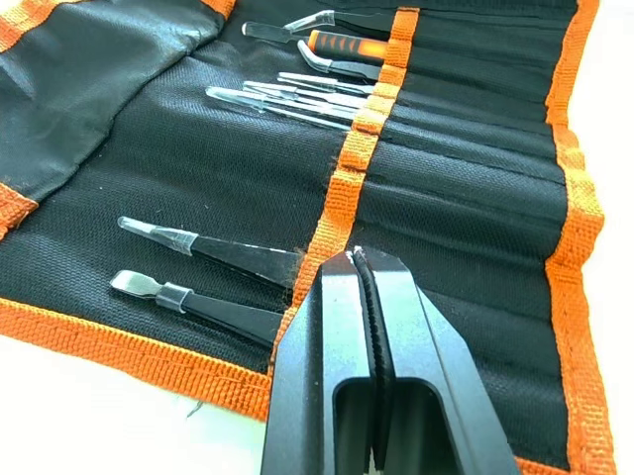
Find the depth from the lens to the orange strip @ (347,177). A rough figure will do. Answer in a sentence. Looking through the camera, the orange strip @ (347,177) is about 12 cm away.
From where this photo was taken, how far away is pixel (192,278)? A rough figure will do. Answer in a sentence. The range from the camera to pixel (192,278) is 11 cm.
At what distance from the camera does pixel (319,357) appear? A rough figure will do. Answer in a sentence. Looking through the camera, pixel (319,357) is about 6 cm away.
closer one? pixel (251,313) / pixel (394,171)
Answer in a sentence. Between pixel (251,313) and pixel (394,171), the one more in the foreground is pixel (251,313).
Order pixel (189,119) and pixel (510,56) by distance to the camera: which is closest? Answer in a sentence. Of pixel (189,119) and pixel (510,56), the camera is closer to pixel (189,119).
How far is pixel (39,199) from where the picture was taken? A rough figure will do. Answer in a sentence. Looking through the camera, pixel (39,199) is about 12 cm away.
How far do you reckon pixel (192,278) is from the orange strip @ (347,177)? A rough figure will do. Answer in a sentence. The real-world distance between pixel (192,278) and the orange strip @ (347,177) is approximately 5 cm.
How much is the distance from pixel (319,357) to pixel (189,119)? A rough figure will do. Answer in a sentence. Going straight from pixel (319,357) to pixel (189,119) covers 10 cm.
